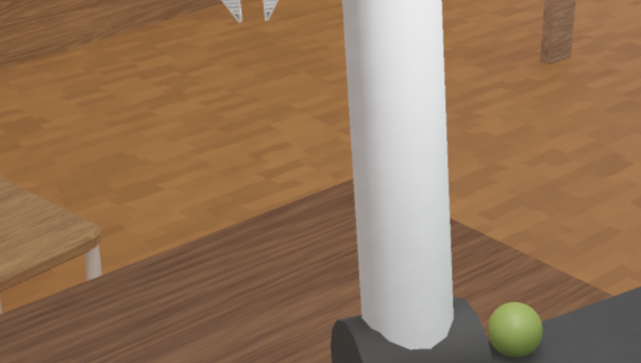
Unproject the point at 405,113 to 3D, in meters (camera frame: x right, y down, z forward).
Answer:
(0.062, -0.049, 0.761)

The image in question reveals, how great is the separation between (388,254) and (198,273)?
20.66 inches

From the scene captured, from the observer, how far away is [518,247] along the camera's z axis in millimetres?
2737

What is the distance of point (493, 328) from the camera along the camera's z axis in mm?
1088

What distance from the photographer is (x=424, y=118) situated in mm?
767

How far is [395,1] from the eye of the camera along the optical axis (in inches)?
29.07

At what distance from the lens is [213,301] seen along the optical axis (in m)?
1.218

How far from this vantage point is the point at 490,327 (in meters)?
1.094

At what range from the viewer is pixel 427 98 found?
30.13 inches

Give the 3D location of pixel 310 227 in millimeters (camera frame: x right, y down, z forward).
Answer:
(-12, 60, 1378)

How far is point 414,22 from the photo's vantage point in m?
0.745

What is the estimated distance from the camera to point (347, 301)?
1.213 m

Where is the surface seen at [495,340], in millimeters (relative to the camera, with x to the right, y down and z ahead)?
(181, 163, 1088)
